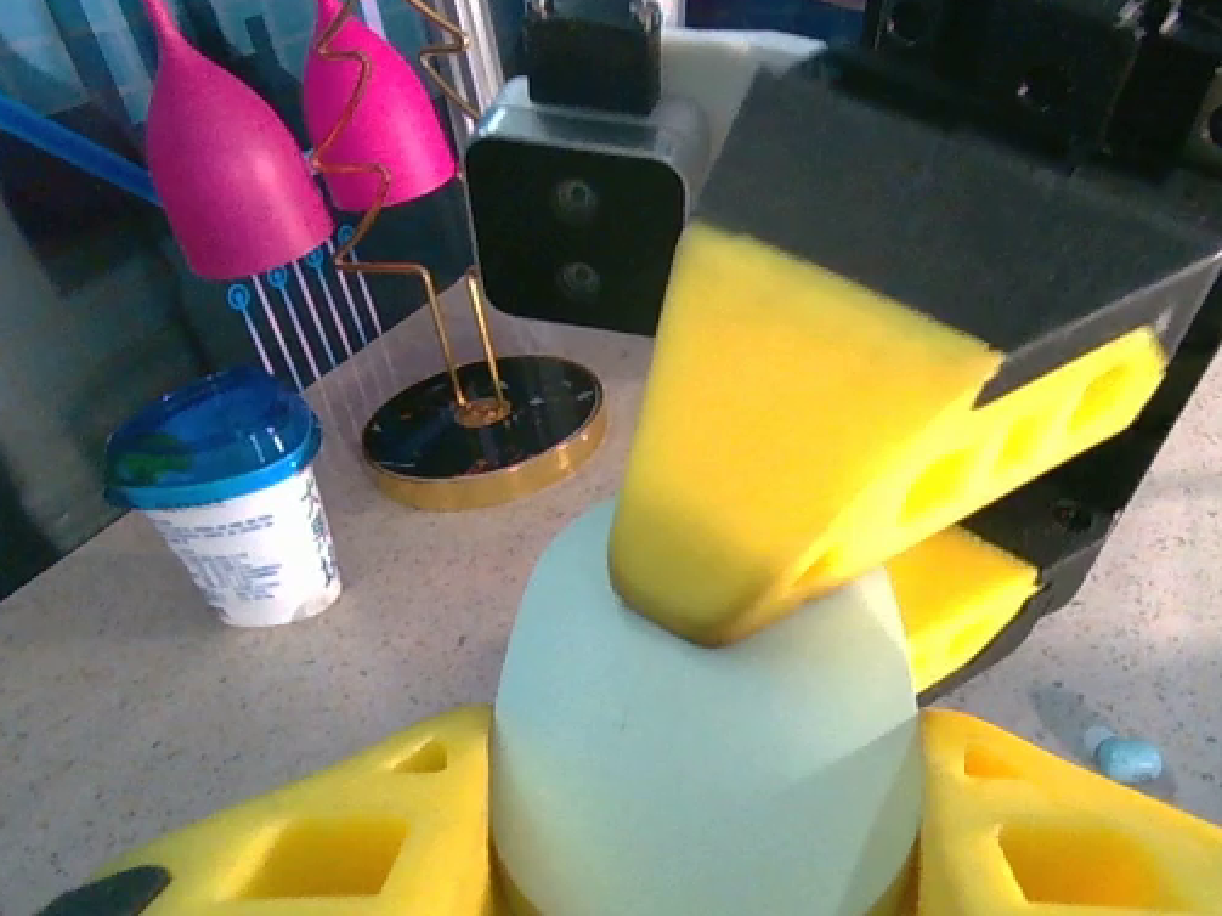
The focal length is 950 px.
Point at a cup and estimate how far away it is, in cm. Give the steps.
Position in the image: (215, 460)
Opposite edges: (159, 399), (338, 590)
Apparent span = √((338 − 159)² + (590 − 399)²) = 262 px
Physical span ≈ 12.9 cm
Depth = focal length × physical span / apparent span = 950 × 12.9 / 262 = 46.8 cm
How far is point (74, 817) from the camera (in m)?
0.39
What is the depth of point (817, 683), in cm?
8.4
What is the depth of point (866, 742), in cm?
8.0
